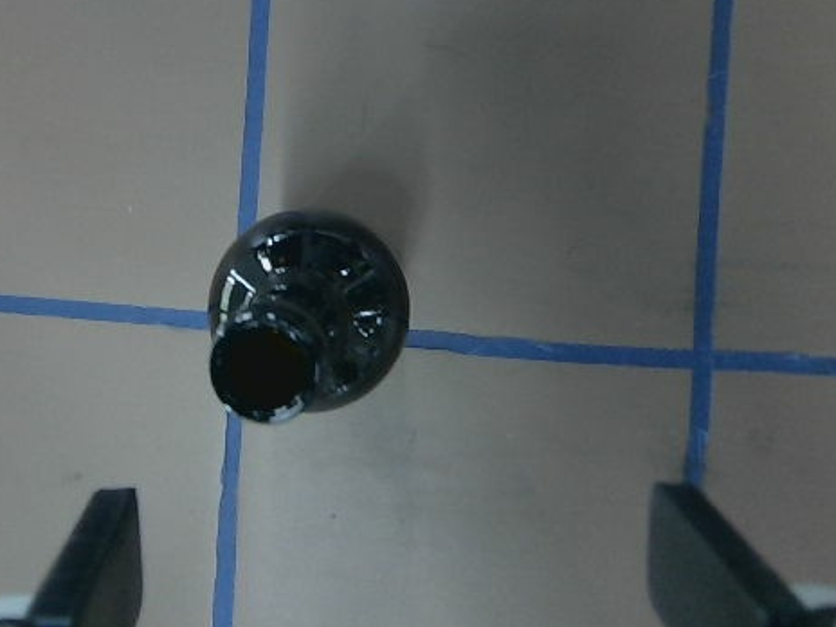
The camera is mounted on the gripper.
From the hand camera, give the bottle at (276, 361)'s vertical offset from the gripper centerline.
Estimate: 16 mm up.
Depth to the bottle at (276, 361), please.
It's about 199 mm away.
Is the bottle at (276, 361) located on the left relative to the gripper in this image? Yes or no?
Yes
